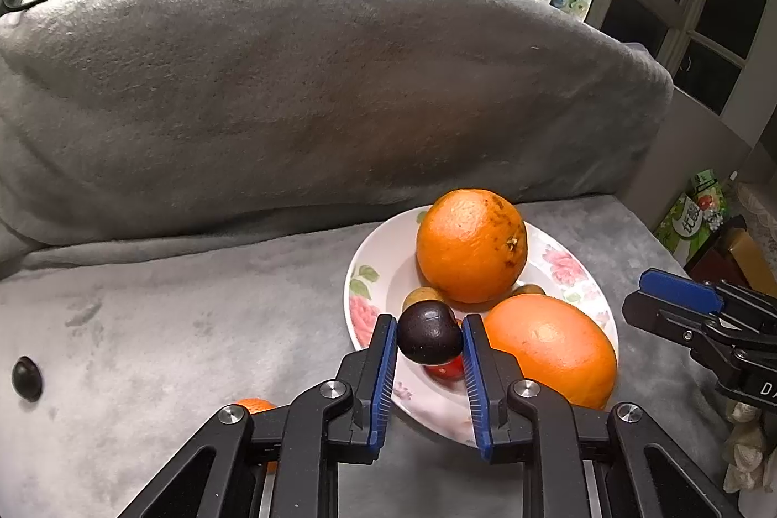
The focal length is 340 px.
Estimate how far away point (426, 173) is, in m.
0.257
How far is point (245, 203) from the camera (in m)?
0.201
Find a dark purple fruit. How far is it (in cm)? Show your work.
Pixel: (428, 337)
Edge pixels: (429, 299), (429, 364)
Size in the image = 364 − 299 = 65 px
Actual size ≈ 2.3 cm
Depth = focal length × actual size ÷ size in the image = 340 × 2.3 ÷ 65 = 12.0 cm
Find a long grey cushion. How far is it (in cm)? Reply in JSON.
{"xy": [167, 365], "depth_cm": 13.8}
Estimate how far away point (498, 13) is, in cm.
18.6
